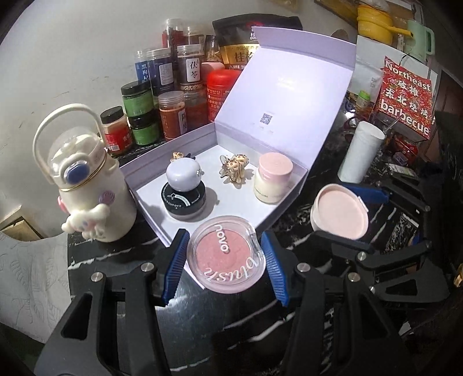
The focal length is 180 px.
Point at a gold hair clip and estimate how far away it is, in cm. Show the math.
Pixel: (234, 169)
Edges: (221, 168), (244, 169)
Apparent size = √((244 − 221)² + (169 − 168)²) = 23 px
True size ≈ 4.1 cm
Distance from the camera = focal length × true size / apparent size = 180 × 4.1 / 23 = 32.1 cm
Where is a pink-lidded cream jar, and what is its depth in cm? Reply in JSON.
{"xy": [273, 178], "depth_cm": 23.7}
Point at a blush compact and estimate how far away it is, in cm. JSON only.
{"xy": [226, 254], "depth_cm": 11.0}
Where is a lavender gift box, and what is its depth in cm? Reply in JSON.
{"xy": [289, 197], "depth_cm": 24.6}
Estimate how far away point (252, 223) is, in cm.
26.0
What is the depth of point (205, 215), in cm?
26.6
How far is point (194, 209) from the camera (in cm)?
24.7
